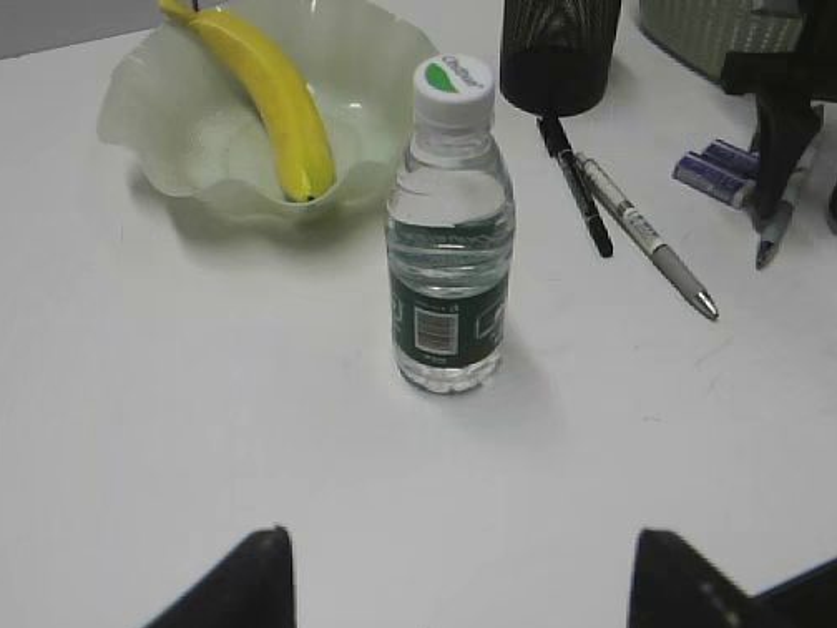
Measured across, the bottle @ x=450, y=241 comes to 0.056 m.
